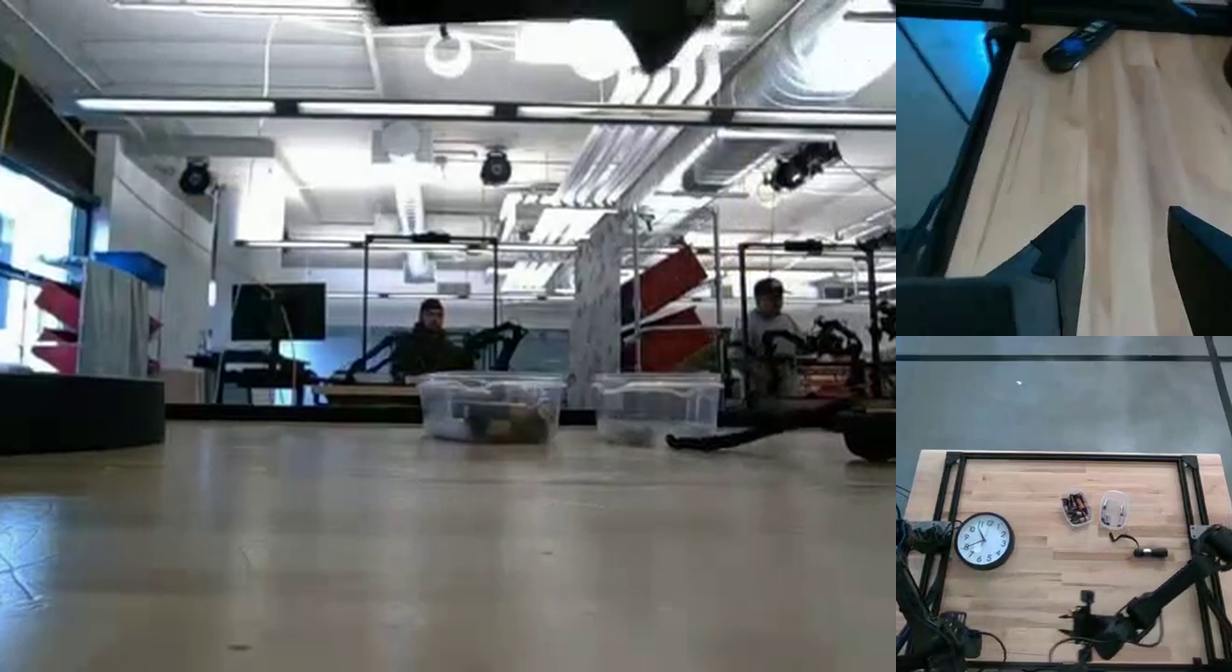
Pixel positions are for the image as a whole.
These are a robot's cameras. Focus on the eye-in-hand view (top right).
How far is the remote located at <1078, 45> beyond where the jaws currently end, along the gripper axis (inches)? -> 11.9 inches
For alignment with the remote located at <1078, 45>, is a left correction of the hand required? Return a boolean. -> True
